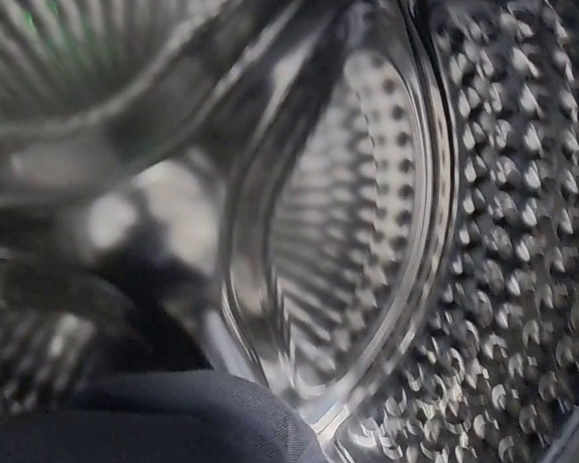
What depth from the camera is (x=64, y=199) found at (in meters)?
0.17

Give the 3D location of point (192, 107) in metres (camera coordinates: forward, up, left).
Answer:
(0.187, 0.072, 0.053)

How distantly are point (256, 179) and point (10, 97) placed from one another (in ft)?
0.50

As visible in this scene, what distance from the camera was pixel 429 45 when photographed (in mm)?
262

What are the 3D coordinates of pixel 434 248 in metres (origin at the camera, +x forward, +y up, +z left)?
(0.314, -0.013, -0.136)

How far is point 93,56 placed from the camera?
0.17 meters

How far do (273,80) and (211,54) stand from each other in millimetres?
40

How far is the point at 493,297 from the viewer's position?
0.26m

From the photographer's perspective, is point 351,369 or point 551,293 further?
point 351,369

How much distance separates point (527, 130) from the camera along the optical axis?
0.22m

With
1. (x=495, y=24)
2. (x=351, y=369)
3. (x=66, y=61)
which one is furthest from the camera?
(x=351, y=369)

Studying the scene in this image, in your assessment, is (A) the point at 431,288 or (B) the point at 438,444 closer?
(B) the point at 438,444

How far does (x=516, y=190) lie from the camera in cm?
24.0

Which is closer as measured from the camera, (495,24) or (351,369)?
(495,24)

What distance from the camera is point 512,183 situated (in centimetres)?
24.2

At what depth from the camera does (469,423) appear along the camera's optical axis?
0.23 metres

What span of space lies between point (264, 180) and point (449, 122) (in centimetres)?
17.8

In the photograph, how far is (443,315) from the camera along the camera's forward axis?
0.968 feet

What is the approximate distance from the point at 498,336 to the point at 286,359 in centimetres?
17.4

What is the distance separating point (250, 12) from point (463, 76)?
0.549 ft

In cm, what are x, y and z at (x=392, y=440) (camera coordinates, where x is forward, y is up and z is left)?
(26.5, -18.2, -9.8)

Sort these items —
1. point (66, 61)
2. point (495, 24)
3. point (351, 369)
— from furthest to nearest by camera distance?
point (351, 369)
point (495, 24)
point (66, 61)

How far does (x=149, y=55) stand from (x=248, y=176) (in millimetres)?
91
